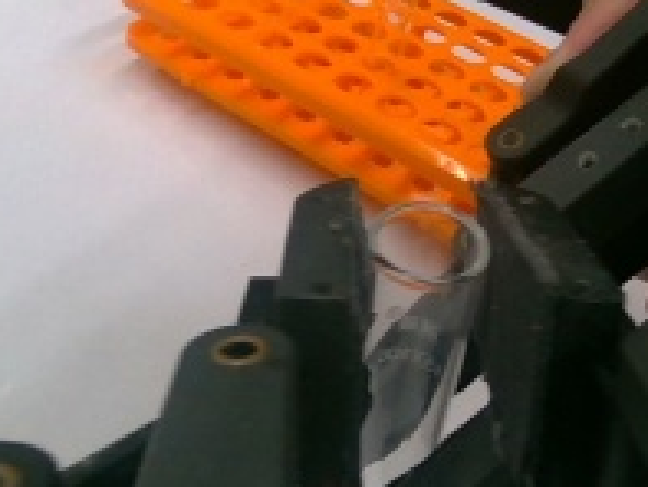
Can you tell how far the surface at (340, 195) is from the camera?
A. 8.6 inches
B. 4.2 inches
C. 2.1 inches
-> B
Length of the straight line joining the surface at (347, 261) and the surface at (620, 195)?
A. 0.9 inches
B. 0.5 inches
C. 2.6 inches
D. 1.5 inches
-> C
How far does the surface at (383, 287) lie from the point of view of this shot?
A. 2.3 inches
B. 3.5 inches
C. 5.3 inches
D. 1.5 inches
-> B
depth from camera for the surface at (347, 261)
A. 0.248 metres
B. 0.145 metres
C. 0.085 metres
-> C
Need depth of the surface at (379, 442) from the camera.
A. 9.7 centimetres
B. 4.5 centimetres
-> A
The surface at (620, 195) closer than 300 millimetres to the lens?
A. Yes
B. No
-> A
